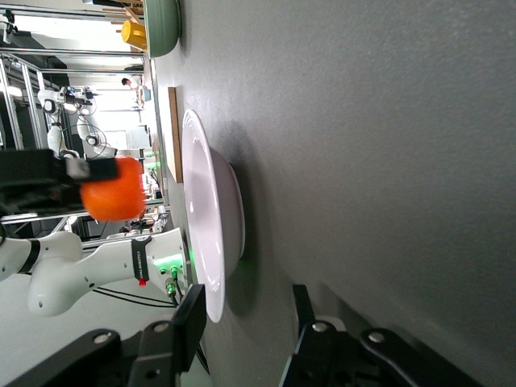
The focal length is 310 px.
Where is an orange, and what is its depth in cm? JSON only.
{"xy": [114, 189], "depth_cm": 36.2}
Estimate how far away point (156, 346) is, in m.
0.101
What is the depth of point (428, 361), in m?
0.095
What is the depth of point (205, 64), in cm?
38.3
